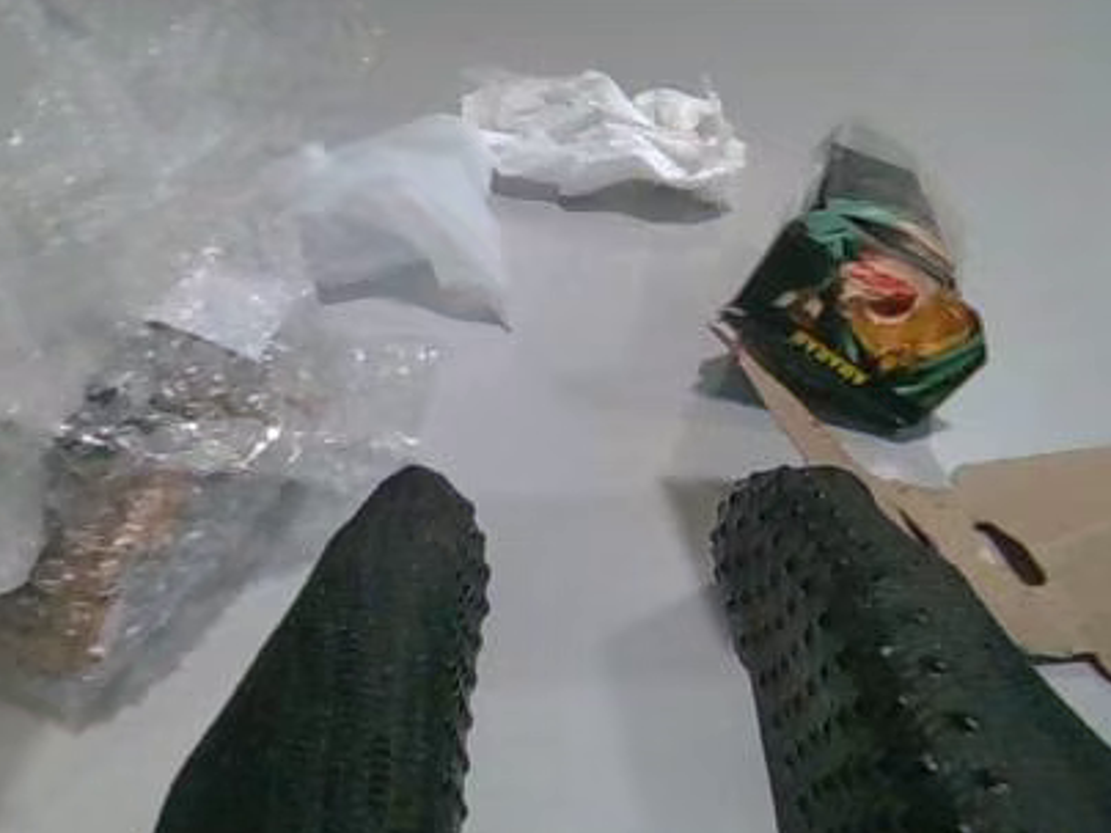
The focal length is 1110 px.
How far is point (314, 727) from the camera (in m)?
0.066
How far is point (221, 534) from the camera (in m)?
0.191
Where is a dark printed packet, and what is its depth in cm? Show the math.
Pixel: (851, 309)
Opposite edges: (781, 232), (982, 356)
Apparent size = √((982 - 781)² + (356 - 232)²) = 236 px
Actual size ≈ 5.2 cm
Depth = focal length · actual size / apparent size = 1110 · 5.2 / 236 = 24.5 cm
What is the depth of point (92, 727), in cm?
17.6
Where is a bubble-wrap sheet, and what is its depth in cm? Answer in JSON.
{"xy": [39, 430], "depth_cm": 18.0}
